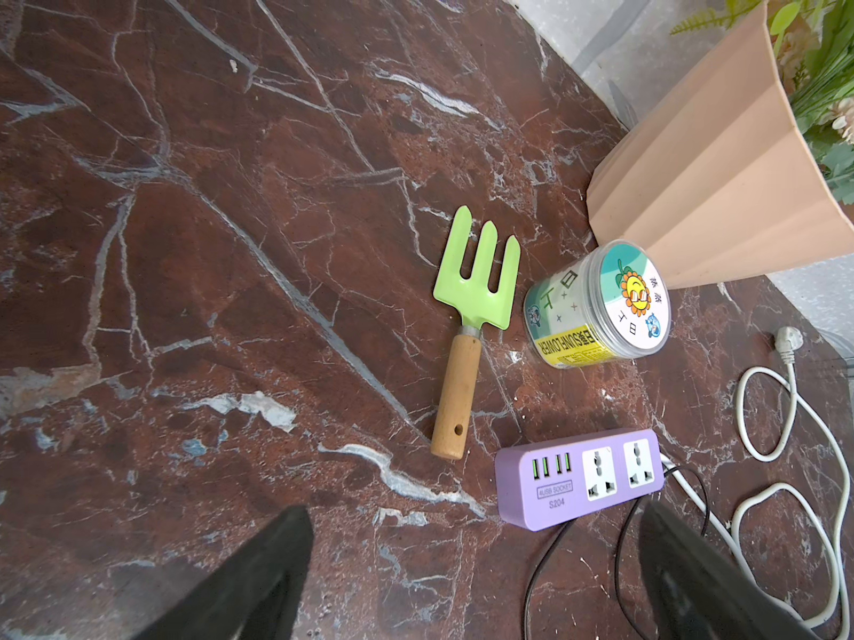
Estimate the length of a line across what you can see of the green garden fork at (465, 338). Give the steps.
Actual size ~ 18.4 cm
Opposite edges: (446, 457), (485, 222)
Size in the image = sqrt((485 - 446)**2 + (457 - 222)**2) = 238 px
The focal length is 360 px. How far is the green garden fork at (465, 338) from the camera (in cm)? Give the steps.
Depth = focal length * actual size / size in the image = 360 * 18.4 / 238 = 27.8 cm
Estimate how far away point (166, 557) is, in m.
0.174
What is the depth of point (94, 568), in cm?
16.2
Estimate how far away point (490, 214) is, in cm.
32.6
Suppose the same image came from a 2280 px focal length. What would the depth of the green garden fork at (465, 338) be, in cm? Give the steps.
Depth = focal length * actual size / size in the image = 2280 * 18.4 / 238 = 176.3 cm
